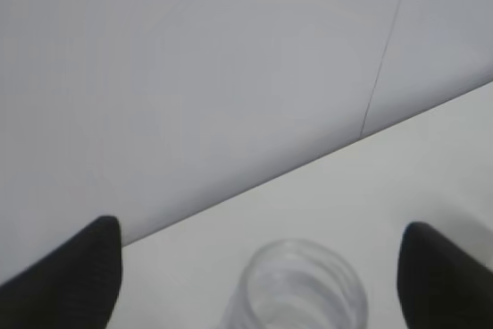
The hand-frame displacement from the fingertips to the bottle at pixel [295, 299] is 2.2 cm right, 14.1 cm down and 13.5 cm forward.
